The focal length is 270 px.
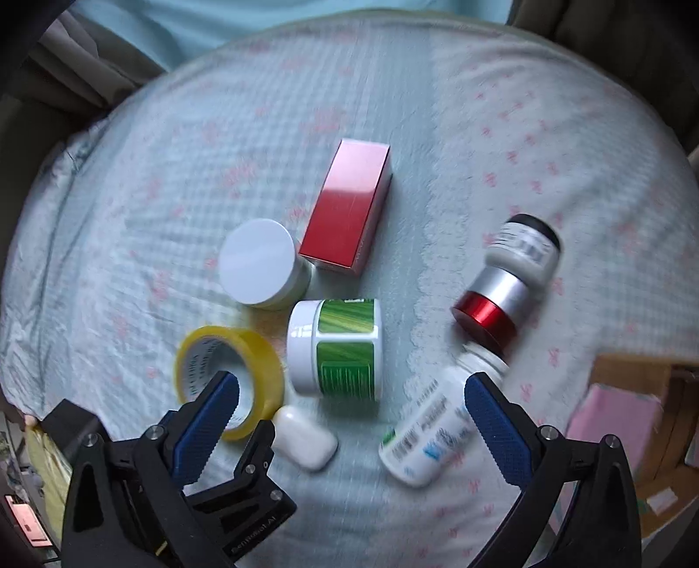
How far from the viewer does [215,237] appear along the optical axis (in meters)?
0.25

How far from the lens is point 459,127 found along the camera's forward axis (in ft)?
0.69

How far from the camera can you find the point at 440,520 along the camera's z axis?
0.17 m

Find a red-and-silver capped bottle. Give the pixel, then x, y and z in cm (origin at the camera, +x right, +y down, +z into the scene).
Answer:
(507, 279), at (10.2, -1.3, 15.3)

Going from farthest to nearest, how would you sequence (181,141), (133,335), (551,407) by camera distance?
(181,141) > (133,335) > (551,407)

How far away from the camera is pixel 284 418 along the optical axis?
0.646 feet

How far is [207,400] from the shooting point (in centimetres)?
8.7

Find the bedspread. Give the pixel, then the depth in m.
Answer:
(525, 131), 0.195 m

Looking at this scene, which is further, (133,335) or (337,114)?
(133,335)

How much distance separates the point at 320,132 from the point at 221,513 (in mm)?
321

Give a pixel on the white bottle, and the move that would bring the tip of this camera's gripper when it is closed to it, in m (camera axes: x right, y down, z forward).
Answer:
(428,428), offset (0.049, 0.046, 0.023)

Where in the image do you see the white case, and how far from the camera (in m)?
(305, 437), 0.191 m

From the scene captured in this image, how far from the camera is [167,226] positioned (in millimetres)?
265

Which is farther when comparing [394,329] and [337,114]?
[337,114]

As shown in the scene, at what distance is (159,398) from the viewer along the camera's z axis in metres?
0.24

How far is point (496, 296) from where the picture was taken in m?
0.15

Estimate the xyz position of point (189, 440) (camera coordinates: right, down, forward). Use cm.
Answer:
(-5.3, 4.7, 6.8)

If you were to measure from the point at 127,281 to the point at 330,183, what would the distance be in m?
0.31

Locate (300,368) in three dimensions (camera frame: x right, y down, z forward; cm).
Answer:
(-2.9, 4.0, 15.2)

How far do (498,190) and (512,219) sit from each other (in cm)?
5.4

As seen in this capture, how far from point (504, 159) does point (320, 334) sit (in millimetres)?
228
